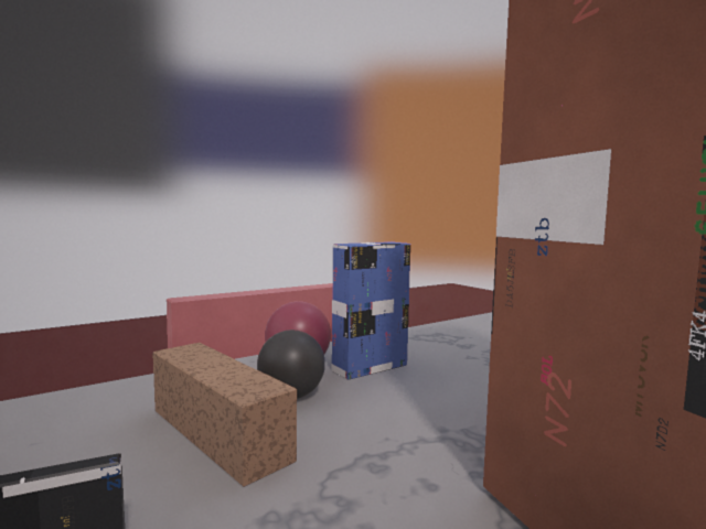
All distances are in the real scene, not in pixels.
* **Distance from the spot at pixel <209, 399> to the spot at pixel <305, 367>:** 76 mm
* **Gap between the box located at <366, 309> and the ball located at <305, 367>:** 28 mm
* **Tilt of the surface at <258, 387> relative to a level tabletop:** 0 deg
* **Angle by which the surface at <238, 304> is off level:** 90 deg
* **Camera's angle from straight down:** 83 deg
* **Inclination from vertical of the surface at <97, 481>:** 0 deg
